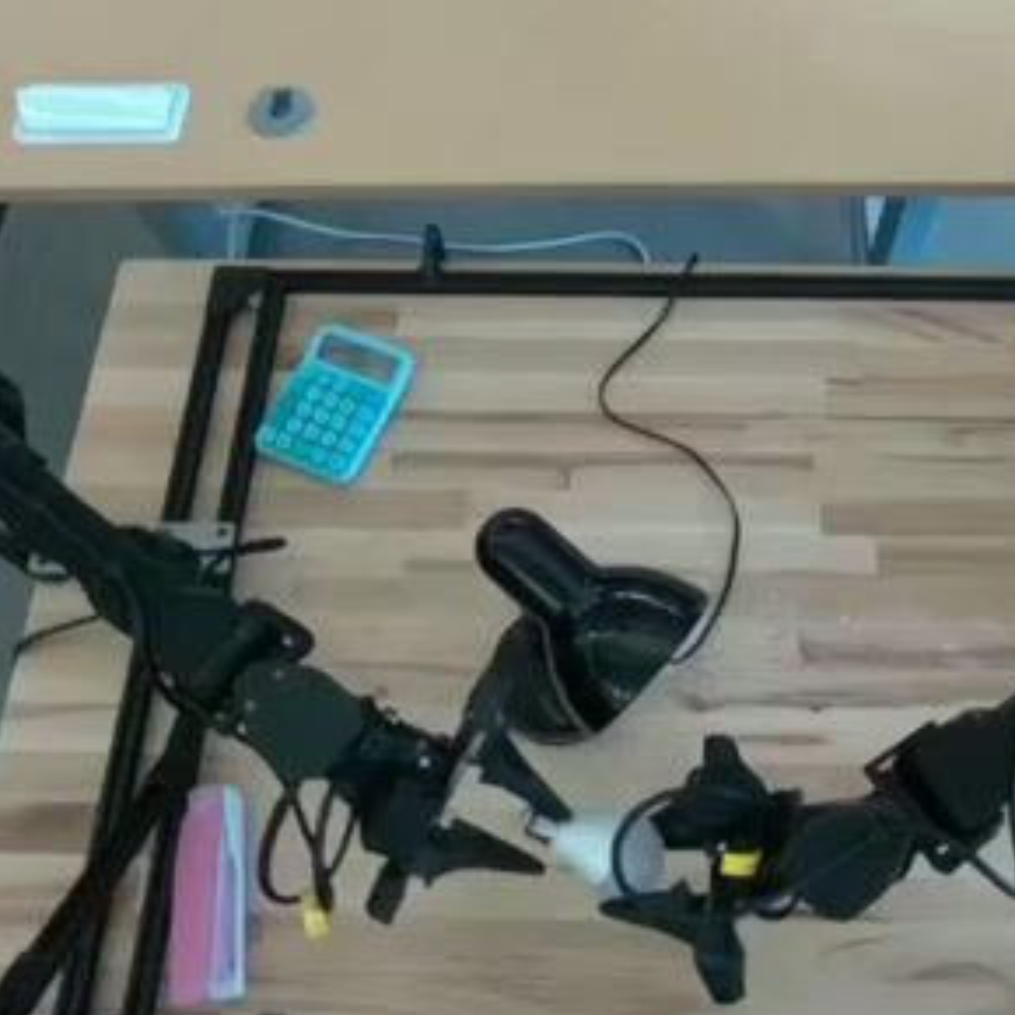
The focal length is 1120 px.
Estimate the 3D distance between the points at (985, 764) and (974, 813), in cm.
3.2
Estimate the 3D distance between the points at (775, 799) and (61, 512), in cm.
49.2
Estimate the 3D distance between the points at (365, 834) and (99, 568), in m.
0.235
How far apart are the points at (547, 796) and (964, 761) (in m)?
0.275
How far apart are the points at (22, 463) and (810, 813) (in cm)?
54.3
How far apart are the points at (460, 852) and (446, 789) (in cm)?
4.2
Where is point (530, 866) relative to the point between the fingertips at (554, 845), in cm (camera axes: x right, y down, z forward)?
-1.6, 1.3, -0.4
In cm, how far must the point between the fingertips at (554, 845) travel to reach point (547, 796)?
3.5
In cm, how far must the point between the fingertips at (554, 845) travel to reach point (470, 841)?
5.7
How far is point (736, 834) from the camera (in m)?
0.687
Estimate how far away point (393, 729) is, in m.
0.734
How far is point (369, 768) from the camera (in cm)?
71.9
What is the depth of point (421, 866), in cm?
73.5
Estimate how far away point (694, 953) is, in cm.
67.9
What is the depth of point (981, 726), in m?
0.709
